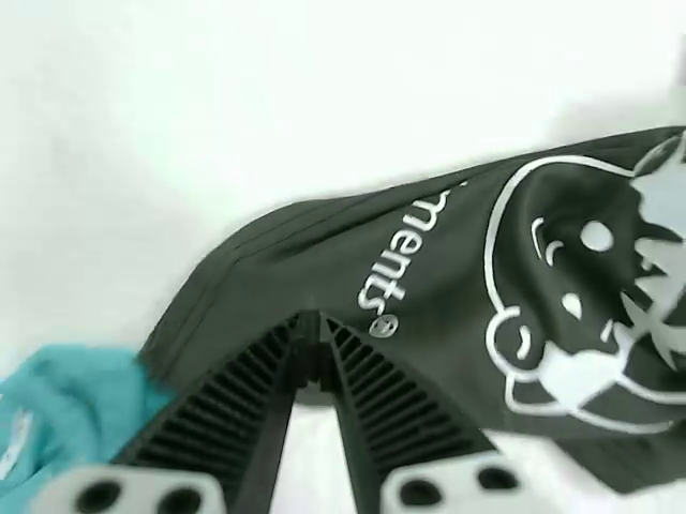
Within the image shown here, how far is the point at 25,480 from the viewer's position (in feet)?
0.79

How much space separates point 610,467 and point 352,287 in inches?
5.39

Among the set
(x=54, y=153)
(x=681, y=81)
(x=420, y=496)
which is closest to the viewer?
(x=420, y=496)

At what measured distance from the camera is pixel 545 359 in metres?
0.21

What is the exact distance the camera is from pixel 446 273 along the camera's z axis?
207 mm

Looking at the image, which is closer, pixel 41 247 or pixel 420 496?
pixel 420 496

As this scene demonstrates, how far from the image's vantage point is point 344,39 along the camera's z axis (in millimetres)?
213

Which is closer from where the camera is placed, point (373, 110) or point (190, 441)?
point (190, 441)

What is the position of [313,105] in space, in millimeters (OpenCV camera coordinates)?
(-13, -68, 218)

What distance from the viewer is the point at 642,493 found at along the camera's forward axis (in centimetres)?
21.1

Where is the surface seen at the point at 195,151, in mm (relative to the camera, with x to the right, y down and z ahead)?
(-69, -49, 228)

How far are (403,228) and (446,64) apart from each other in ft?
0.24

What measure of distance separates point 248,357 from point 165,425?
0.082 feet

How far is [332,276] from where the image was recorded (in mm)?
207

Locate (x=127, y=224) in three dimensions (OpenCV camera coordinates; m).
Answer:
(-0.104, -0.016, 0.236)

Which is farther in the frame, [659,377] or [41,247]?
[41,247]

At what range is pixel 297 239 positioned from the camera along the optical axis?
0.21 metres

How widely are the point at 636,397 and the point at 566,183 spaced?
9.5 centimetres

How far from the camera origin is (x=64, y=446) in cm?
23.4

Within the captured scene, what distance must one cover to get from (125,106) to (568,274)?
0.706 feet

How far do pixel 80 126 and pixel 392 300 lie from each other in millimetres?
171

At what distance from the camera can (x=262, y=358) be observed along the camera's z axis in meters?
0.11

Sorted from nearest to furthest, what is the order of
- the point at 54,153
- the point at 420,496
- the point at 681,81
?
the point at 420,496
the point at 681,81
the point at 54,153
